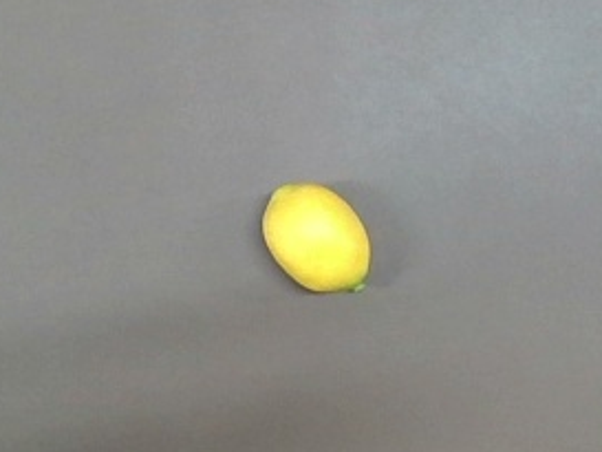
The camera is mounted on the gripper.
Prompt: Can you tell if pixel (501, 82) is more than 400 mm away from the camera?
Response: yes

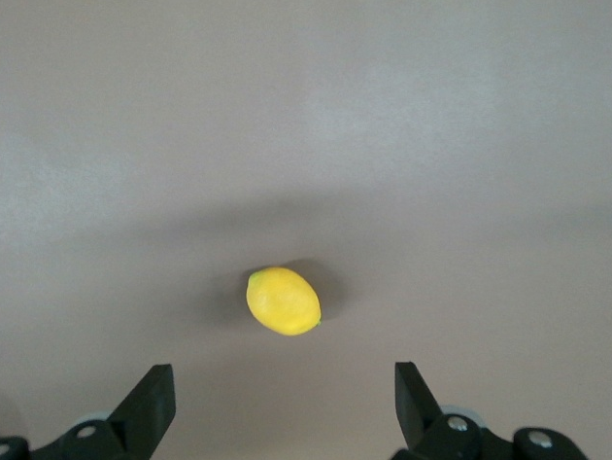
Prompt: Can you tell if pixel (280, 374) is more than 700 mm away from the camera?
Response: no

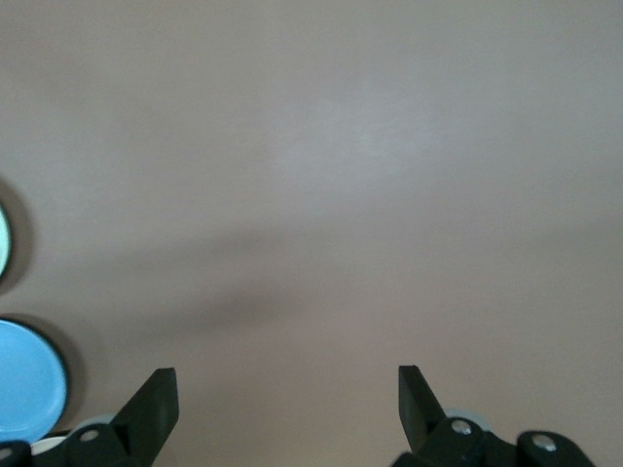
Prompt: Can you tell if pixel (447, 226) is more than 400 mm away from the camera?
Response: yes

